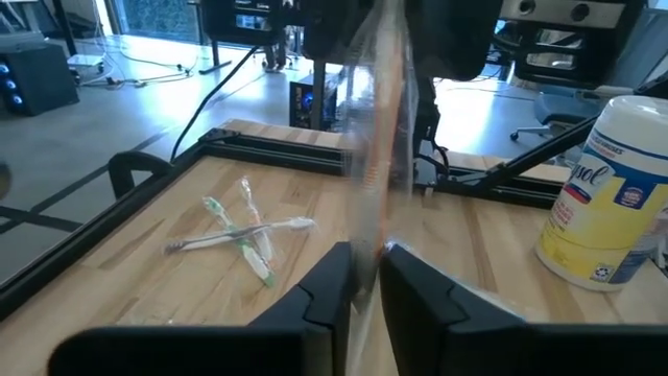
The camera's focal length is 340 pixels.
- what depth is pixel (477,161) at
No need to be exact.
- around 67cm
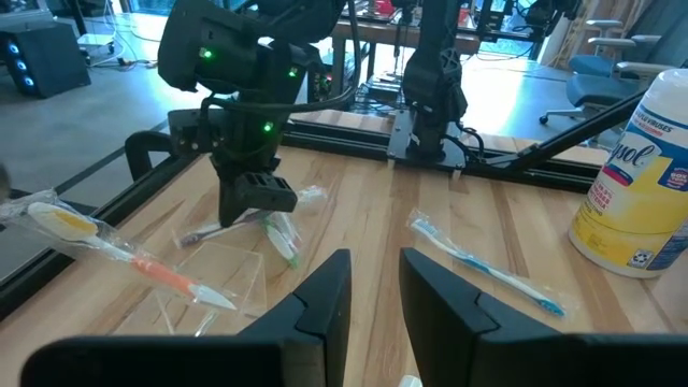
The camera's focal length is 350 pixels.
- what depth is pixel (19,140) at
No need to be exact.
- around 221cm
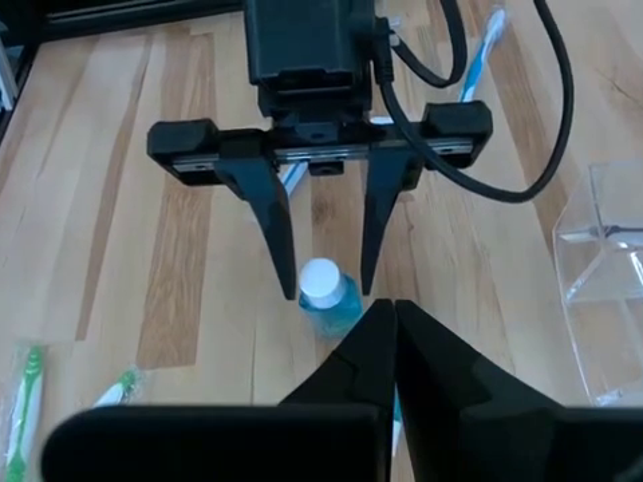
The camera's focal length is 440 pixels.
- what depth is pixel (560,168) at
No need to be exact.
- around 34cm
